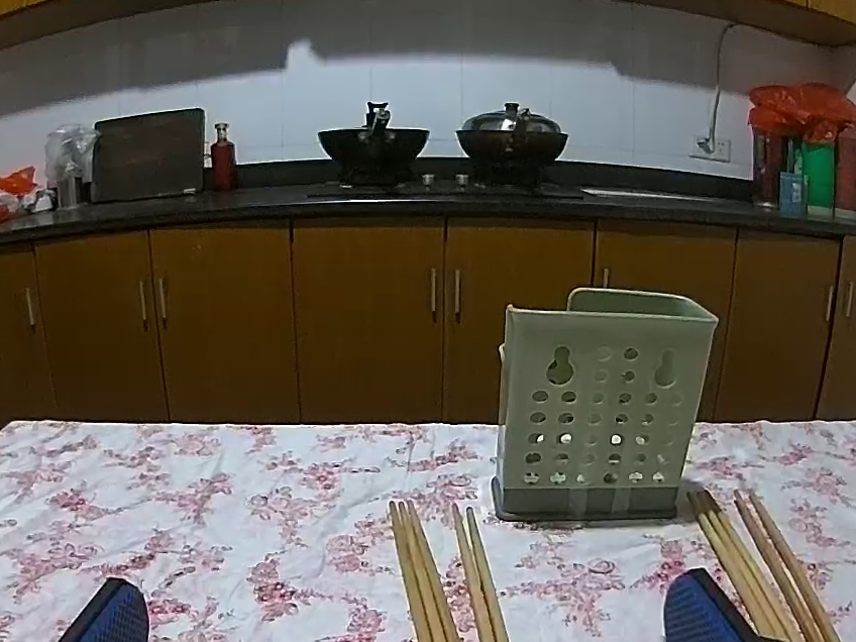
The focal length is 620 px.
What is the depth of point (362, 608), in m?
0.318
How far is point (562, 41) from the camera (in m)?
1.759
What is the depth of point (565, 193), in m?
1.566
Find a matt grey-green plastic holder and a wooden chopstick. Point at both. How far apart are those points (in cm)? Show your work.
Matt grey-green plastic holder: pixel (602, 381), depth ≈ 36.0 cm
Wooden chopstick: pixel (490, 595), depth ≈ 32.2 cm
Gap across the image ≈ 13.7 cm
Depth gap = 36.0 - 32.2 = 3.8 cm
Distance = sqrt(gap across the image^2 + depth gap^2) = sqrt(13.7^2 + 3.8^2) = 14.2 cm
